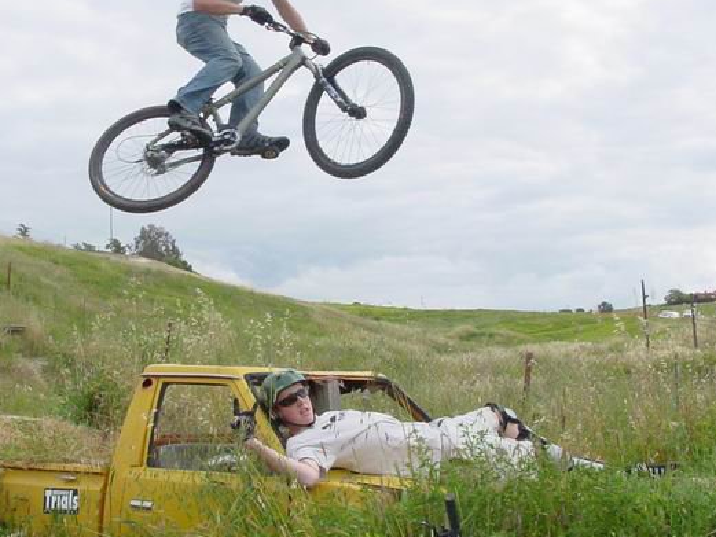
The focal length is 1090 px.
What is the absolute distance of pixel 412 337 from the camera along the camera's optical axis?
41.0 m

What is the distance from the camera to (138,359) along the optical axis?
10.5 meters

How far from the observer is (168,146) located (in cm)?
692

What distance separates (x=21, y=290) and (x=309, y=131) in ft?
100

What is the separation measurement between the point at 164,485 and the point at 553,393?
460 cm

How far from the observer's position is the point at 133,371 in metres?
10.3

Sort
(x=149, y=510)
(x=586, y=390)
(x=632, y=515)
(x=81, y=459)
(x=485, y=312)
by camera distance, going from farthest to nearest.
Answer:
(x=485, y=312) > (x=586, y=390) > (x=81, y=459) > (x=149, y=510) > (x=632, y=515)

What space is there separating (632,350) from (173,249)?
13.3 m

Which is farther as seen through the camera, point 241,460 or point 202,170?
point 202,170

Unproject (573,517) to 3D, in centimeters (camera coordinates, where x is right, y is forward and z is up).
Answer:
(99, 509, -114)

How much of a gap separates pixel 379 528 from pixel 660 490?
131 cm

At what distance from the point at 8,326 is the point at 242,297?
68.7ft

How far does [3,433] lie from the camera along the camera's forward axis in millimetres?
8479

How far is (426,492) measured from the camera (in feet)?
17.4

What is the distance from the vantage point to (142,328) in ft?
37.7

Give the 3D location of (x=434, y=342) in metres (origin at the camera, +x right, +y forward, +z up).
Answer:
(2.92, 41.80, -2.82)

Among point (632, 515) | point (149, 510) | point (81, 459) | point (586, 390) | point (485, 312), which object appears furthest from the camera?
point (485, 312)

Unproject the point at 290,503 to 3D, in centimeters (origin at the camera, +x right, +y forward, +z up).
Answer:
(-34, 556, -120)

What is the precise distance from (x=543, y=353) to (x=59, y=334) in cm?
1333

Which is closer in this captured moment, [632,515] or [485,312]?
[632,515]

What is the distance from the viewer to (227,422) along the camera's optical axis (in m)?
7.41

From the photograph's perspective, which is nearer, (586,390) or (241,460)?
(241,460)

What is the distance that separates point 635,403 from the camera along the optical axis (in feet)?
28.7
